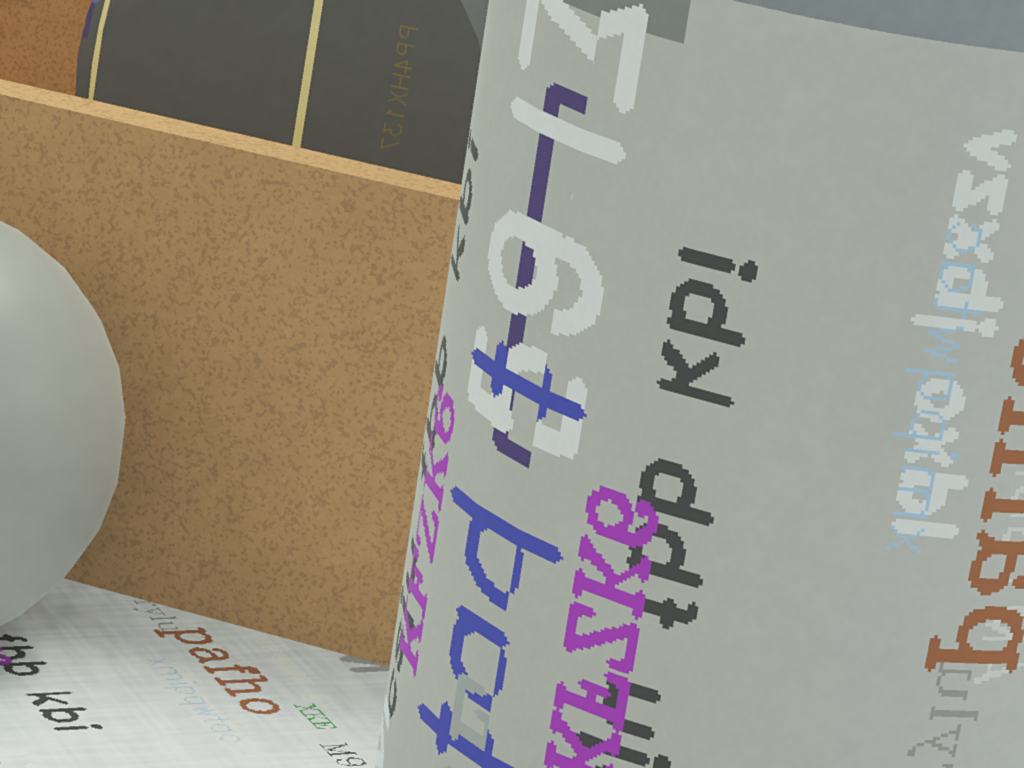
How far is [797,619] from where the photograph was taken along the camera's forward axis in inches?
12.21

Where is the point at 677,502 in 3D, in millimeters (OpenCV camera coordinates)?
(14, 10, 310)

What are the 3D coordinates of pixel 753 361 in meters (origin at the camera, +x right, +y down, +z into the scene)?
(0.021, -0.002, 0.305)

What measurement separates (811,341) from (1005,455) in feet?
0.066

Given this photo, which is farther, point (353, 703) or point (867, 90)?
point (353, 703)

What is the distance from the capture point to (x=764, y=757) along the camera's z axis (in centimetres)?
31.4

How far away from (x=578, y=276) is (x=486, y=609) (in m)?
0.034

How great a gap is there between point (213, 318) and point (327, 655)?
0.055 meters

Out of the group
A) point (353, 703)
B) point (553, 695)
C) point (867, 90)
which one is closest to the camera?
point (867, 90)

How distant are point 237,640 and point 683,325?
25.4 centimetres

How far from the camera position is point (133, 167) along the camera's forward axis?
544 millimetres

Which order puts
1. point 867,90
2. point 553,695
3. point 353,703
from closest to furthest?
point 867,90
point 553,695
point 353,703

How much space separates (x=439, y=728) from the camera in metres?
0.333

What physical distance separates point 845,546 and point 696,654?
0.66 inches

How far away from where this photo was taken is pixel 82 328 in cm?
51.1

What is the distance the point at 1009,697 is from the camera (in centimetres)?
31.6

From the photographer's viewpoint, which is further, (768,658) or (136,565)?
(136,565)

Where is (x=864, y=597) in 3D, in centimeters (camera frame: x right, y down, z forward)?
(3.1, 1.9, 30.9)

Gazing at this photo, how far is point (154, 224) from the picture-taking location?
0.545 m

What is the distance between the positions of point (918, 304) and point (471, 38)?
275 mm

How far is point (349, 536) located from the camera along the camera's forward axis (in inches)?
21.52

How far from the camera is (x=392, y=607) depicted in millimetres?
547

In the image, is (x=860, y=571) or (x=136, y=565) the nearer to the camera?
(x=860, y=571)
